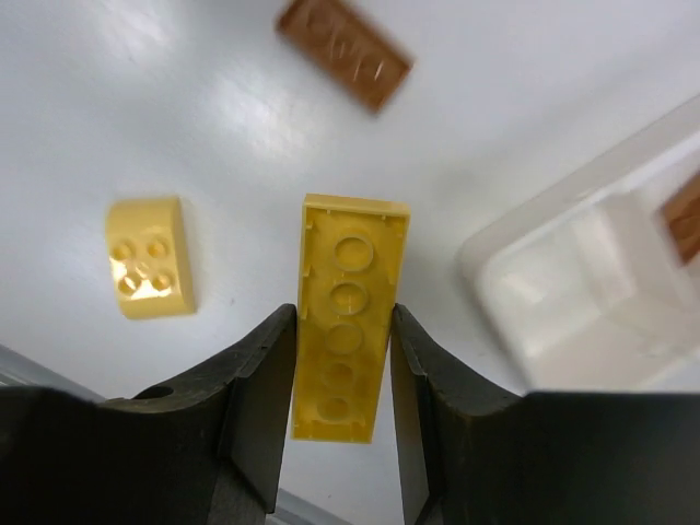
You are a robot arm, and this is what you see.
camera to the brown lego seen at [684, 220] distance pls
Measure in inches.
The brown lego seen at [684, 220] sits about 9.4 inches away.
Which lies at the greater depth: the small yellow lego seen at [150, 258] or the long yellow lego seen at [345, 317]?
My answer is the small yellow lego.
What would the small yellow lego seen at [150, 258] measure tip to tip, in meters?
It's about 0.059 meters long.
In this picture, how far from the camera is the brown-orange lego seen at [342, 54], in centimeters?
The brown-orange lego seen at [342, 54] sits about 21.1 centimeters away.
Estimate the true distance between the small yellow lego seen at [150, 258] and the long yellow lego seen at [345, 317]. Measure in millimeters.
Around 115 millimeters, point to point.
